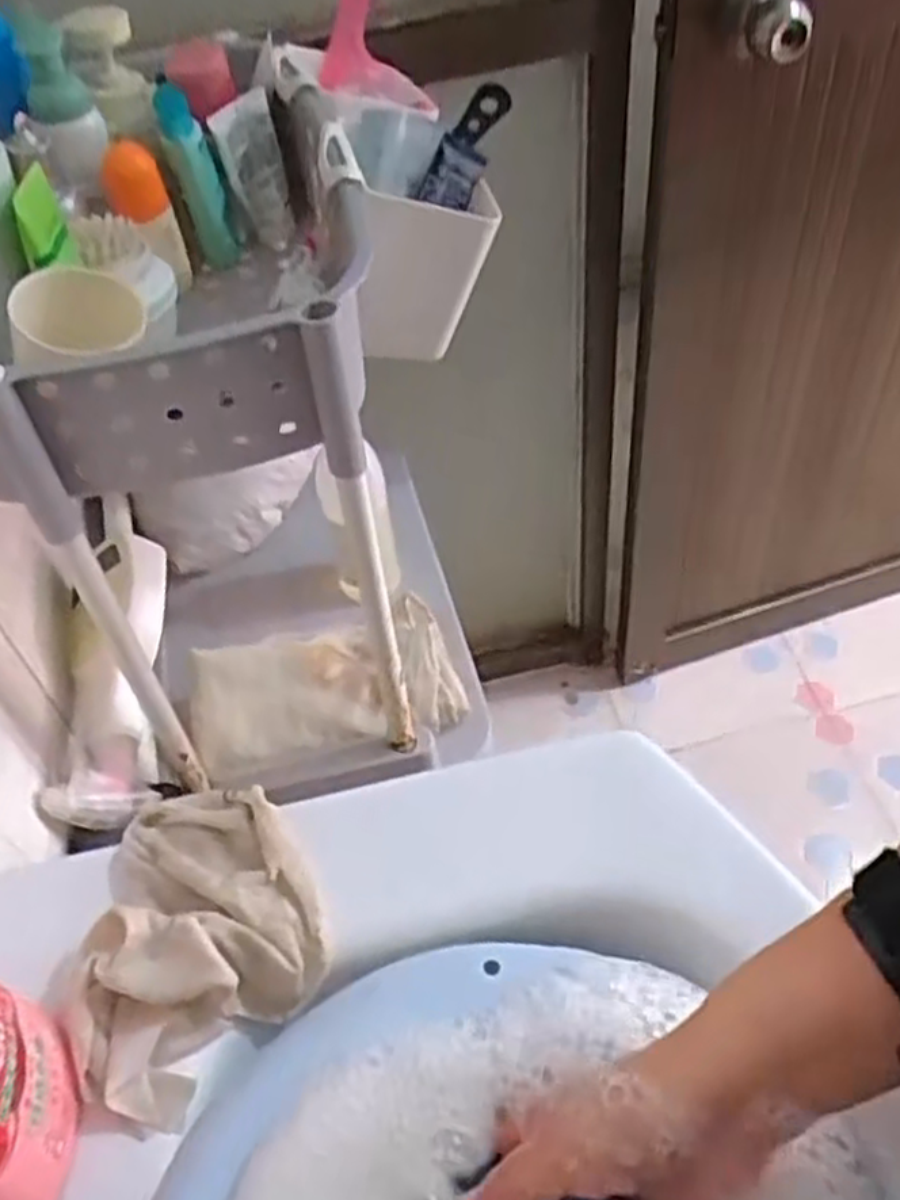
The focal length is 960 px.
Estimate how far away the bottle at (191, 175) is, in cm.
71.1
